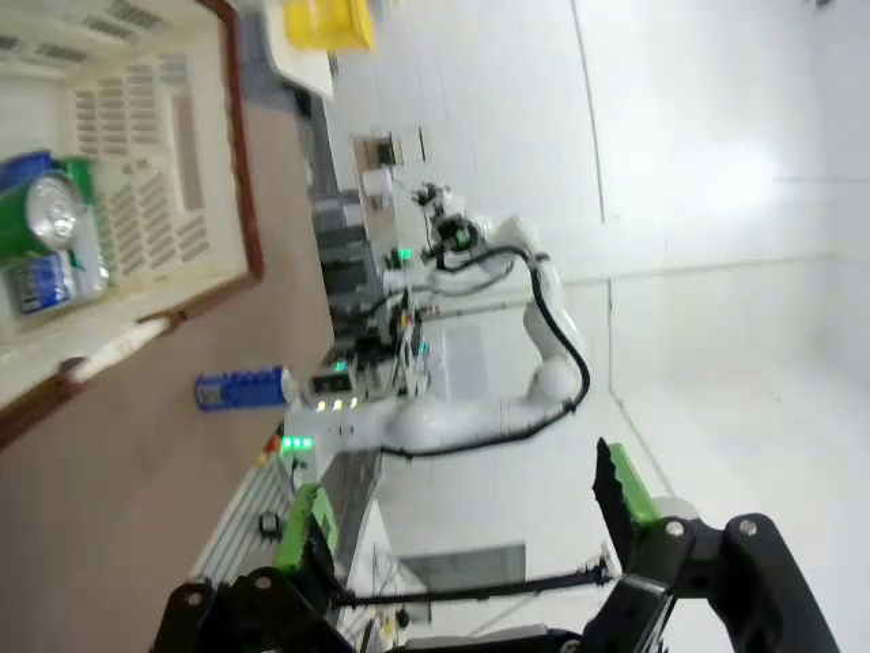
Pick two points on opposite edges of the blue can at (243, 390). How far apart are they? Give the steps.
Actual size ≈ 4.8 cm
Edge pixels: (241, 372), (245, 409)
Size in pixels = √((245 − 241)² + (409 − 372)²) = 37 px
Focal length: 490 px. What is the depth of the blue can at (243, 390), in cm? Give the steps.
Distance from the camera = focal length × actual size ÷ size in pixels = 490 × 4.8 ÷ 37 = 63.6 cm
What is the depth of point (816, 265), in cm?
396.7
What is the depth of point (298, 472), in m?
1.140
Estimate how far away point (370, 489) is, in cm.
432.3
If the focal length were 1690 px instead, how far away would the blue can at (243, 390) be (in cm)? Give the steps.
Distance from the camera = focal length × actual size ÷ size in pixels = 1690 × 4.8 ÷ 37 = 219.2 cm
